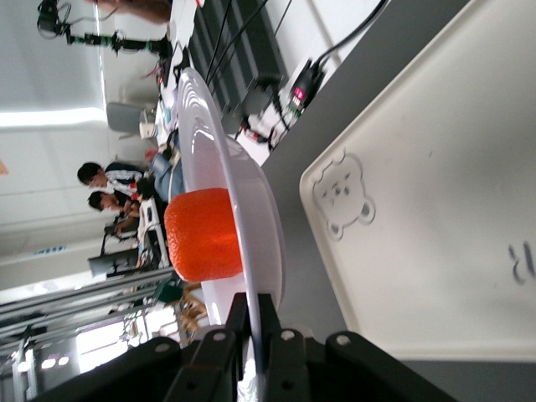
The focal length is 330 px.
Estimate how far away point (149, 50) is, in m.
1.098
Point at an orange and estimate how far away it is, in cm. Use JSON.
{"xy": [203, 235], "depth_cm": 19.7}
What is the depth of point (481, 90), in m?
0.262
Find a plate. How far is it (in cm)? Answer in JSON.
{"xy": [252, 218], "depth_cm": 15.0}
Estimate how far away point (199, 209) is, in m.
0.205
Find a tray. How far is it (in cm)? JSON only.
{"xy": [435, 210], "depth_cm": 31.2}
